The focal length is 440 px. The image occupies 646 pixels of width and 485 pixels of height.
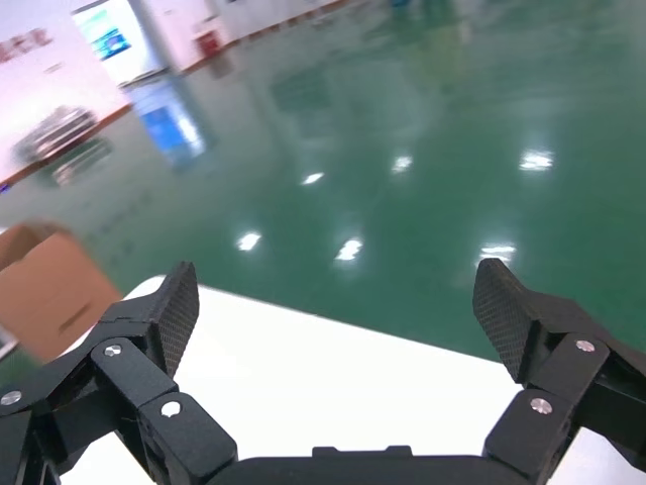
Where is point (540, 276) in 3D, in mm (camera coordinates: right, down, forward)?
(721, 113, 1472)

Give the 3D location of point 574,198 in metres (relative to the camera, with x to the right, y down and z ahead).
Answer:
(0.944, -0.164, 1.666)

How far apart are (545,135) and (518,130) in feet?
0.469

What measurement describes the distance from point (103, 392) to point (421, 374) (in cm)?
47.6

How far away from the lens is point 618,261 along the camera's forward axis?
139.6cm

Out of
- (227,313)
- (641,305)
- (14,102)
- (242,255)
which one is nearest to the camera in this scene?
(227,313)

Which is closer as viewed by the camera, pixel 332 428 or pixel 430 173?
pixel 332 428

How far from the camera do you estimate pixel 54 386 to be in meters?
0.089

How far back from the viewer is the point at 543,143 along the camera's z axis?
198.4 cm

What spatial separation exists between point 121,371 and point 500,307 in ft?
0.341

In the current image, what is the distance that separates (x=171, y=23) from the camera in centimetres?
584.0

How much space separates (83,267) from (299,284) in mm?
937

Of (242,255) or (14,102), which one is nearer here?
(242,255)

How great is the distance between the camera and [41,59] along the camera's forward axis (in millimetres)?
4732

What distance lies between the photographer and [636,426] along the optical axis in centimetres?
9.3

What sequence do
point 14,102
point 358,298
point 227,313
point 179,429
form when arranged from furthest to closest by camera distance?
point 14,102 > point 358,298 > point 227,313 > point 179,429

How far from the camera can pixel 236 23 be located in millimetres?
6257

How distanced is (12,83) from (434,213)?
16.096 feet

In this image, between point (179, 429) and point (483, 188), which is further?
point (483, 188)

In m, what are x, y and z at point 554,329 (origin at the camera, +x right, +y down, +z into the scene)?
(0.056, 0.021, 0.107)

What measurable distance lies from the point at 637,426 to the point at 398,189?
210.4 cm

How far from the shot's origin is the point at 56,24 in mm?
4749

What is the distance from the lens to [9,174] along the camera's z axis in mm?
4760
